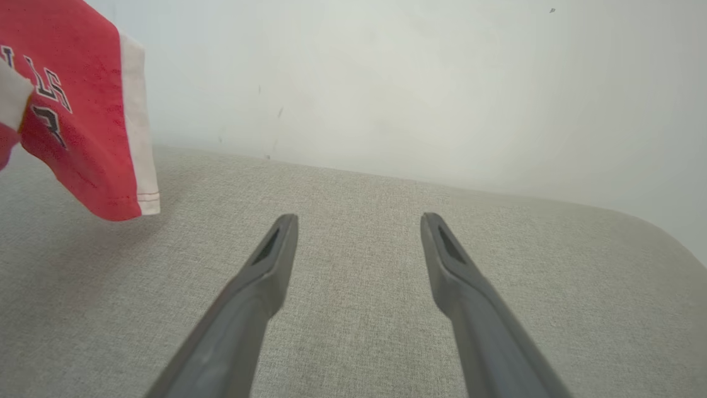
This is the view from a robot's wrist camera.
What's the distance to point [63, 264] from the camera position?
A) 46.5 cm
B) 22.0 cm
B
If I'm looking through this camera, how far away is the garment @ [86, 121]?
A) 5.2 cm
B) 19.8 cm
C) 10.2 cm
B
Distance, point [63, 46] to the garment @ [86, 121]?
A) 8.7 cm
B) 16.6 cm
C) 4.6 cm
C
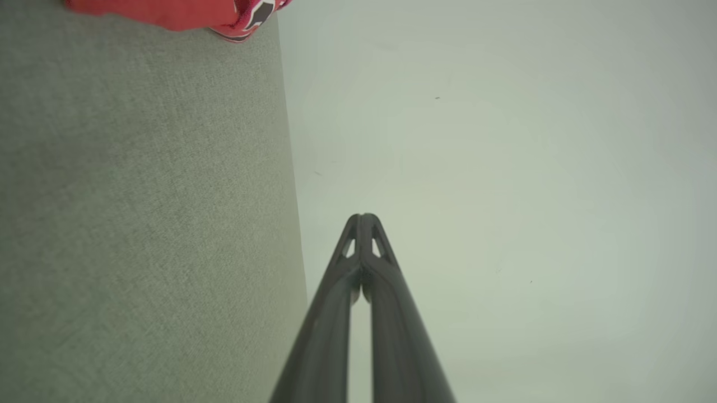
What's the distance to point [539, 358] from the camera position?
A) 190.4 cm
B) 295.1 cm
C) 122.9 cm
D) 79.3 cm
D
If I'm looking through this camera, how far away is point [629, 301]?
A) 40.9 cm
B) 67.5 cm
B
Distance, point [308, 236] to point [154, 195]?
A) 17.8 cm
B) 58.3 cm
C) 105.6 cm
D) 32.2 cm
B
